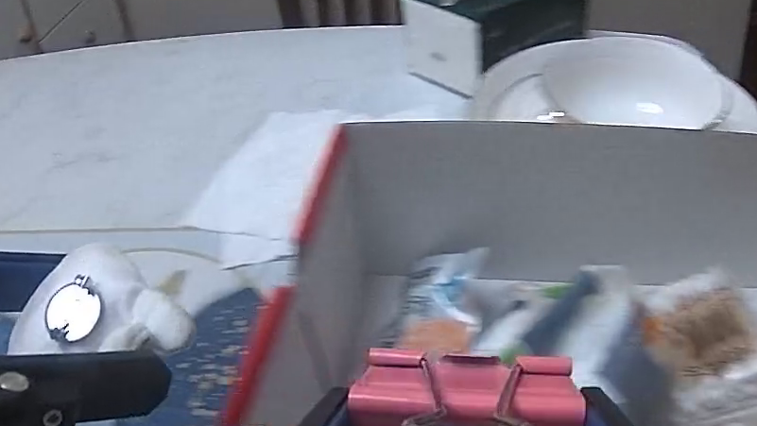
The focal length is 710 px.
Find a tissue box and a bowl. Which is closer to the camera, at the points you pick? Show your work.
Tissue box: at (539, 4), depth ≈ 55.3 cm
Bowl: at (607, 80), depth ≈ 44.2 cm
Depths: 44.2 < 55.3
Closer: bowl
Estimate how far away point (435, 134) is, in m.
0.350
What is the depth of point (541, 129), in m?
0.344
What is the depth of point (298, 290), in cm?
28.5
